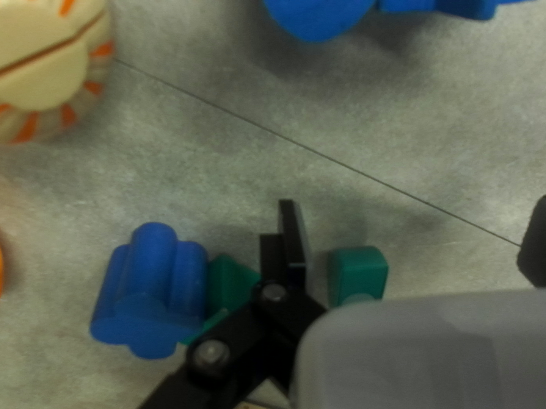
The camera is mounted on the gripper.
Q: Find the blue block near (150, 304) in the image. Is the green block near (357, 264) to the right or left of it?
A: right
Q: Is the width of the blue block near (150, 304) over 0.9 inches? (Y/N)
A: Y
